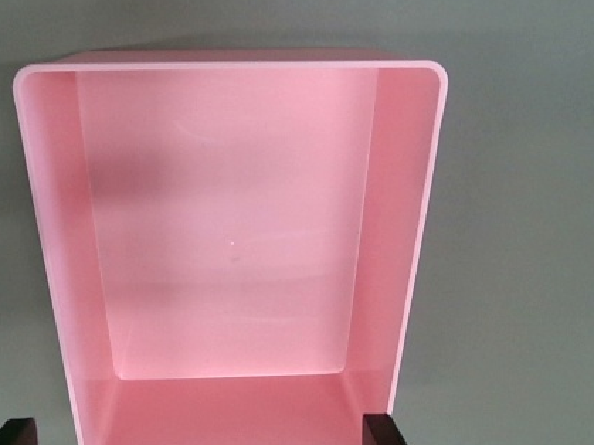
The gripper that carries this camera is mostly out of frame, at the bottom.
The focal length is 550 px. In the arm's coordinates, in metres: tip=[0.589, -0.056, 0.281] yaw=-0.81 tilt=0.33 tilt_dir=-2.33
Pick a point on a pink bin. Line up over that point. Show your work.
Pink bin: pixel (228, 197)
Going straight down, the gripper lands at: (212, 142)
Offset right in the image ≈ 0.012 m
Offset up in the image ≈ -0.046 m
Image right, in the arm's axes = (cos(yaw), sin(yaw)) = (cos(-0.81), sin(-0.81)) = (0.689, -0.724)
Image up, in the arm's axes = (-sin(yaw), cos(yaw)) = (0.724, 0.689)
Move = offset right × image right + offset up × image up = 0.012 × (0.689, -0.724) + (-0.046) × (0.724, 0.689) = (-0.025, -0.040) m
Goal = tip + move = (0.589, -0.056) + (-0.025, -0.040) = (0.564, -0.096) m
Distance to move = √((-0.025)² + (-0.040)²) = 0.047 m
Lined up already (within 0.02 m)? 0.047 ≥ 0.02, so no
